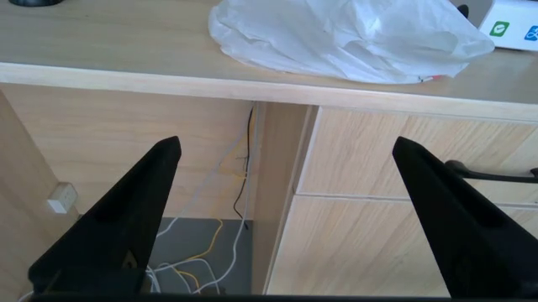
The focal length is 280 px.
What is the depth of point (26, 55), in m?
0.233
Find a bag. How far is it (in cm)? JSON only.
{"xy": [345, 38], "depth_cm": 21.2}
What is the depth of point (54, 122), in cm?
82.8
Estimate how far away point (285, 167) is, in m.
0.397
